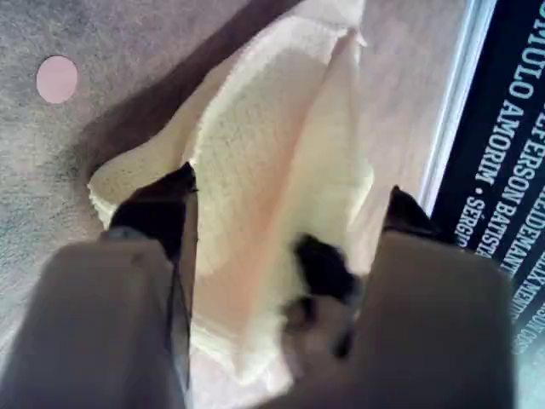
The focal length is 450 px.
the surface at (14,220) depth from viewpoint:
11.8cm
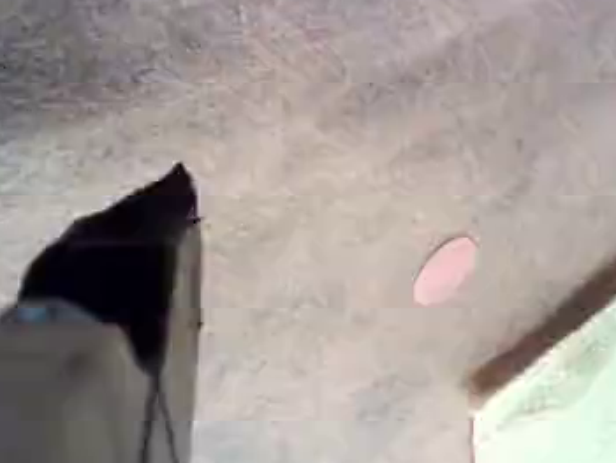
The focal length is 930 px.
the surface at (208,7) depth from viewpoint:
8.2cm
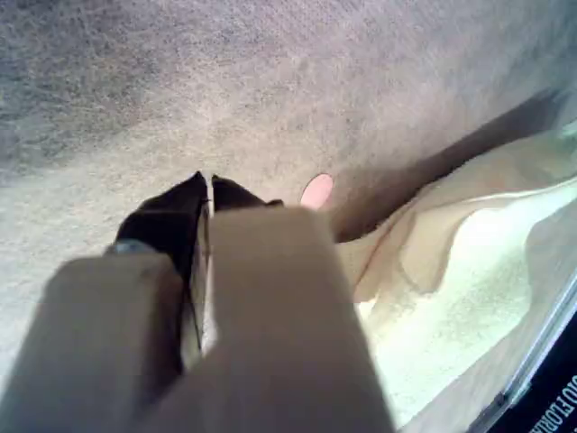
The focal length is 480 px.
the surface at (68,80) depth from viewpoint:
7.1cm
